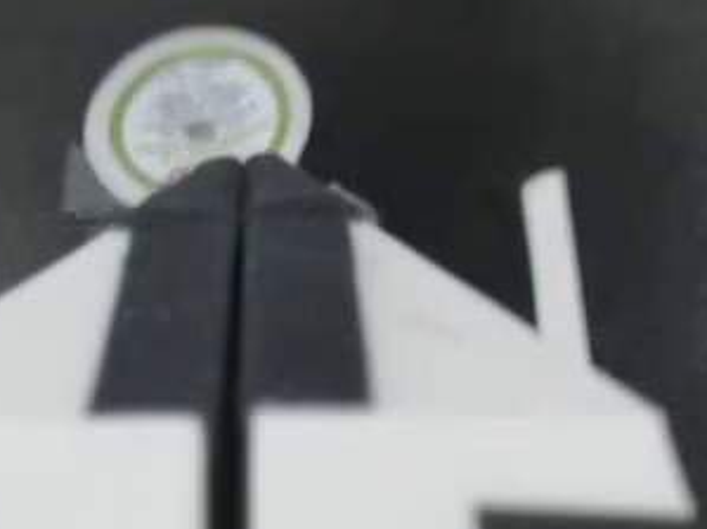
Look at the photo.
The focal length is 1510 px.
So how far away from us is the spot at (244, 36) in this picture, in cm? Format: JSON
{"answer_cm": 36.3}
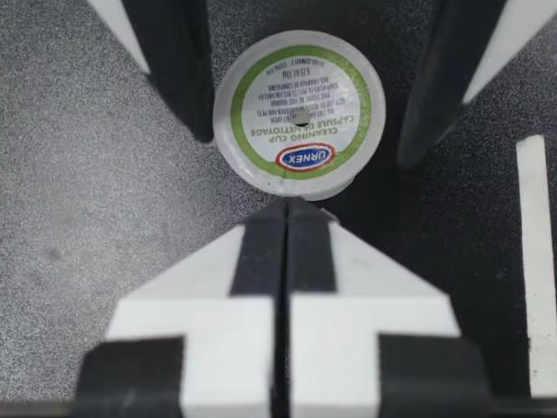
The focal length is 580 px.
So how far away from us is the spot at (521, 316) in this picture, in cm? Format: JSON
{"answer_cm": 18.7}
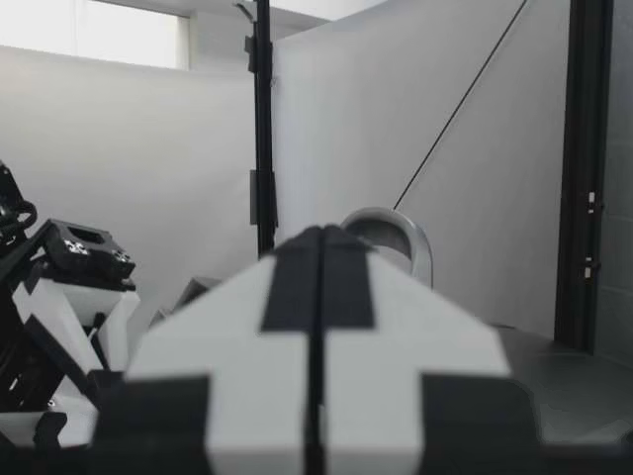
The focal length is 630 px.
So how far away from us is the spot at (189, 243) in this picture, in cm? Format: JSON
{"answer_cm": 106.3}
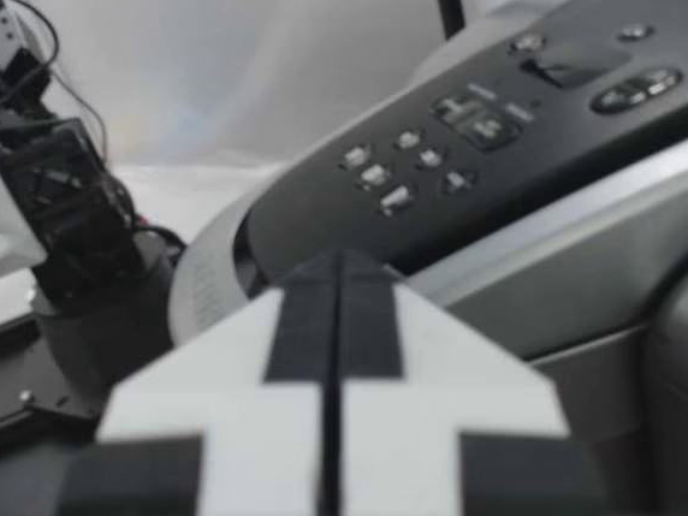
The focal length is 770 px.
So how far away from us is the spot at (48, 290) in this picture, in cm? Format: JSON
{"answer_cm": 61.3}
